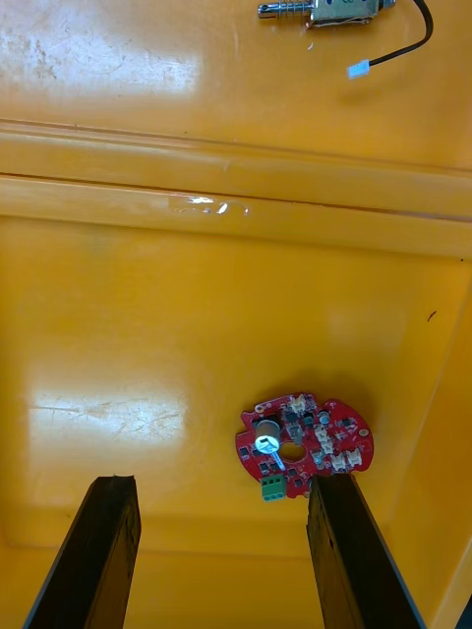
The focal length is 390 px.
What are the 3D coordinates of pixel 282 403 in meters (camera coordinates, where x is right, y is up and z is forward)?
(0.036, -0.063, 0.248)

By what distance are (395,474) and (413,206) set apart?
8.56 inches

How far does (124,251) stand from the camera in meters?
0.219

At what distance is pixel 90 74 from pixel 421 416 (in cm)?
28.8

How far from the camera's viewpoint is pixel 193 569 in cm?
30.2

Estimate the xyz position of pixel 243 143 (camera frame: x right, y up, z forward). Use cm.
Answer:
(0.9, 8.4, 20.1)

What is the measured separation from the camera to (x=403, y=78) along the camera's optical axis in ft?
0.625

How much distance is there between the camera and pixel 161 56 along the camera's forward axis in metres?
0.186

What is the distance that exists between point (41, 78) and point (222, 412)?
0.216m

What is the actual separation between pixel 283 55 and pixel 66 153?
118 millimetres

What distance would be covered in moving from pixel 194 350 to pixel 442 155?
17.7cm

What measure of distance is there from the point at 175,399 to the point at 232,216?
147 millimetres

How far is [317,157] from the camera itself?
0.203 meters

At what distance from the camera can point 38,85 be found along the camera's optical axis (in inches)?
7.45

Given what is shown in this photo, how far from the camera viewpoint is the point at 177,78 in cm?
18.9

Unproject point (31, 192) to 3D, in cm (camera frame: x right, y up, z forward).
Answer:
(-7.4, 4.3, 14.6)

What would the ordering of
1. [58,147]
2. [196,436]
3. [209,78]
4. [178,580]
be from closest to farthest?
[58,147], [209,78], [196,436], [178,580]

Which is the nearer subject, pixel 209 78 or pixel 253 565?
pixel 209 78

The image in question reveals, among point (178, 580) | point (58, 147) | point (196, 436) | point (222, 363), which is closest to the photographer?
point (58, 147)

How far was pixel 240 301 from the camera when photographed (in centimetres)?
23.1

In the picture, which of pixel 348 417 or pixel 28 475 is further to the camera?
pixel 28 475

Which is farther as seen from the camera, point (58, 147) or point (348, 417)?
point (348, 417)

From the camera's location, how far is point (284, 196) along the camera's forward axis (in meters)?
0.149
